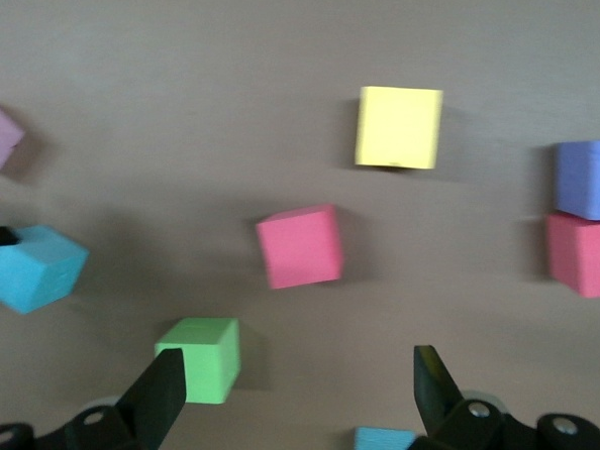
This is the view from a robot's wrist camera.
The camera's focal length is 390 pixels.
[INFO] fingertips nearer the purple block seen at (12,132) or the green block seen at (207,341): green block
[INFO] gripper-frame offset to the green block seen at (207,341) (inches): left by 4; down by 3; forward by 7
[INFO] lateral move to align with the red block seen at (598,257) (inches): right by 9
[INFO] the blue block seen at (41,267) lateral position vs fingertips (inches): left by 10
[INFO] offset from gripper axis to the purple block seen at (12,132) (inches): left by 13; up by 4
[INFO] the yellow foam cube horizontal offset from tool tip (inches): right by 3
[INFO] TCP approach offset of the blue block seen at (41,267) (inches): 8
